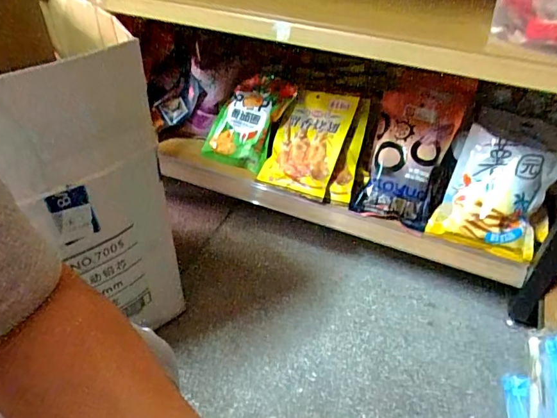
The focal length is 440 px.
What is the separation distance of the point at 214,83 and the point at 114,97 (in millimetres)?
442

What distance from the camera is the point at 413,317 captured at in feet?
2.685

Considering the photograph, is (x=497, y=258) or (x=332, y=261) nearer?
(x=497, y=258)

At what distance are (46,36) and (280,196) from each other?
49.4 centimetres

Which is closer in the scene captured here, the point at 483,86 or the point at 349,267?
the point at 483,86

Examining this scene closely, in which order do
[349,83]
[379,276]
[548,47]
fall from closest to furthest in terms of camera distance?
[548,47] < [379,276] < [349,83]

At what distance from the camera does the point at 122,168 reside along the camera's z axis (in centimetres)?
55.3

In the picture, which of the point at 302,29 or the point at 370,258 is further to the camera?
the point at 370,258

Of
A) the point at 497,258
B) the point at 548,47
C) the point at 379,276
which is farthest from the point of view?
the point at 379,276

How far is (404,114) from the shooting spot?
82.8 cm

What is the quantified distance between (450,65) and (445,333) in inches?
18.31

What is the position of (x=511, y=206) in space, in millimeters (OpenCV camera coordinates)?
(389, -5, 747)

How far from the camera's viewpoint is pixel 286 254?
92.5cm

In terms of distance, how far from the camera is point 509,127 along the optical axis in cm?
88.4

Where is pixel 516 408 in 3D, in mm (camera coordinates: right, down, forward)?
(288, 241, 542)

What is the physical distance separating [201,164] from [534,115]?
2.191ft

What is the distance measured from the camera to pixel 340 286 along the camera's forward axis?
2.809 feet

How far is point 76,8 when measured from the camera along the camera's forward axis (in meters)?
0.616

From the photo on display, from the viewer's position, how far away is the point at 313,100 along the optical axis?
0.911m

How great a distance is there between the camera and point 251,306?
83.1cm

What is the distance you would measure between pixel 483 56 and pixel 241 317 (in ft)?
1.878

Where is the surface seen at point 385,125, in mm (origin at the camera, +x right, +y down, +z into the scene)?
(205, -160, 854)

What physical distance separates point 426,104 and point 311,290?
410 mm
